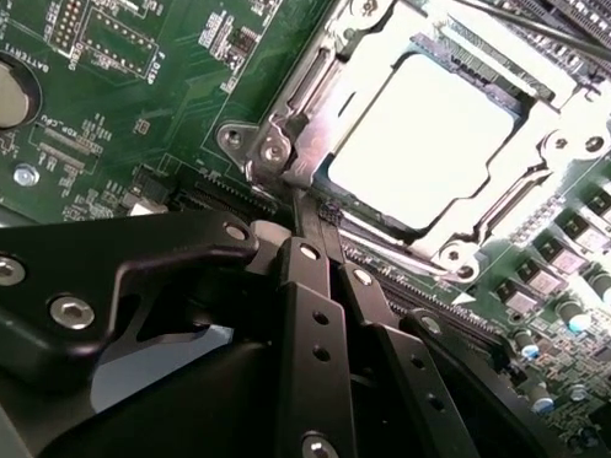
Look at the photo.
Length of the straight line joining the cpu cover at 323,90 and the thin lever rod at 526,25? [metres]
0.055 metres

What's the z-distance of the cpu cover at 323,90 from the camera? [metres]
0.137 metres

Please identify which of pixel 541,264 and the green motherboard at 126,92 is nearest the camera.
The green motherboard at 126,92

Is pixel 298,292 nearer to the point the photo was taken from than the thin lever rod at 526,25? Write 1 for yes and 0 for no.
1

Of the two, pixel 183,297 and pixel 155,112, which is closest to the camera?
Pixel 183,297

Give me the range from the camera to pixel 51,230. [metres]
0.081 metres

